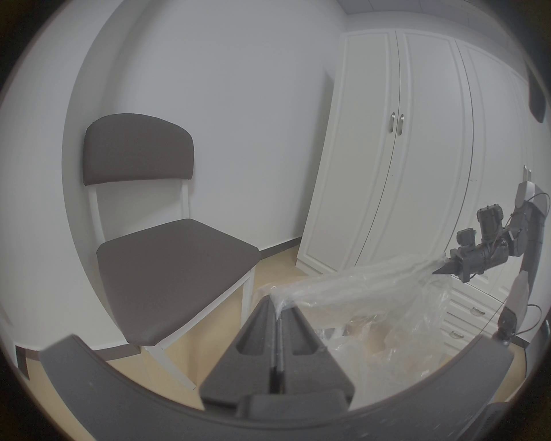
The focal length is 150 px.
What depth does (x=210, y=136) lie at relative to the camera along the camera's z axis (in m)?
0.567

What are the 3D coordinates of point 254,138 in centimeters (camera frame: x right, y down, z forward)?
(-10.8, -43.6, 72.6)

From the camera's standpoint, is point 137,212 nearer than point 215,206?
Yes

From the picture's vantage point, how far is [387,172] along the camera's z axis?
23.91 inches

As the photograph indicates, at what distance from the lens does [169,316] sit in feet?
0.607

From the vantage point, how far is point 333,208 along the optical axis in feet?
2.769

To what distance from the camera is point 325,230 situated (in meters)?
0.903

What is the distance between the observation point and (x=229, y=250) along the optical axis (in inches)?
16.31

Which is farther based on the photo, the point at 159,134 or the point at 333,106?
the point at 333,106

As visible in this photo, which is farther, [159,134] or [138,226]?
[138,226]

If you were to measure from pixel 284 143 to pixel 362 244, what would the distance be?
0.765m

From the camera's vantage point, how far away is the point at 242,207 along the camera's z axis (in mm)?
840

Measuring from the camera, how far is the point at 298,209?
125.8cm

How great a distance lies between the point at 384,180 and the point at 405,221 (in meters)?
0.230

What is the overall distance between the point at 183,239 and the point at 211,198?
0.323m

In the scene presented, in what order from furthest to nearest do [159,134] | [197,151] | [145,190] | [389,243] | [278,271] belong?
[278,271], [389,243], [197,151], [145,190], [159,134]

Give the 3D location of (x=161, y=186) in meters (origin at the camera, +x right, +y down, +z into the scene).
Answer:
(-0.446, -0.136, 0.487)

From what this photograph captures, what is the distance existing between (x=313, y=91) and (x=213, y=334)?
158.2cm

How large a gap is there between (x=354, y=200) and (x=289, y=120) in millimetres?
634

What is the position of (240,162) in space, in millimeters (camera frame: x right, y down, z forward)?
(-178, -299, 725)

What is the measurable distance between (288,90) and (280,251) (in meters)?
1.207

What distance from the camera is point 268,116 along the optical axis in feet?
2.370

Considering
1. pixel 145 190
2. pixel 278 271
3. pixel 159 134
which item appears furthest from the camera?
pixel 278 271
